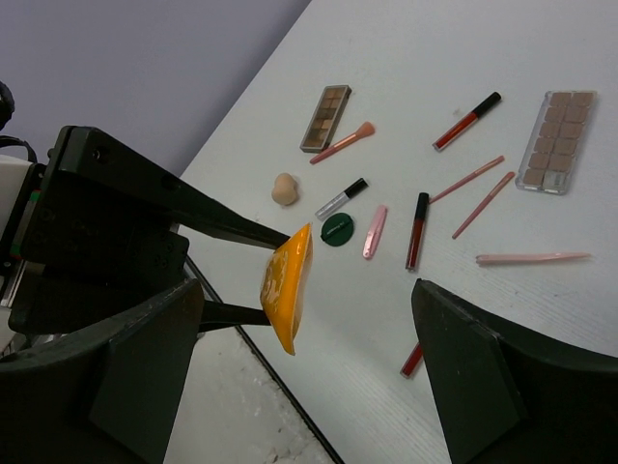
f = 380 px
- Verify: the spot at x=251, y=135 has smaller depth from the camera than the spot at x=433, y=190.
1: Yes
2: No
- 2
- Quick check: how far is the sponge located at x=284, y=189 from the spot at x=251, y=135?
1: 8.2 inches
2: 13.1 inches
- 1
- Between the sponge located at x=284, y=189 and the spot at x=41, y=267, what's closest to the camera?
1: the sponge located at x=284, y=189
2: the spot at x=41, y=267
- 2
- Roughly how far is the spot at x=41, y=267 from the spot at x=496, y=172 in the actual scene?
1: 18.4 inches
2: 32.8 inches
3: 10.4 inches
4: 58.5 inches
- 1
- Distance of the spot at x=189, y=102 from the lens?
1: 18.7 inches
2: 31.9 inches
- 2
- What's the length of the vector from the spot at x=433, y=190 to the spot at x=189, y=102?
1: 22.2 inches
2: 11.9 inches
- 1
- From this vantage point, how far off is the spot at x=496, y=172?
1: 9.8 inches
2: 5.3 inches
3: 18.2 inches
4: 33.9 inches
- 3
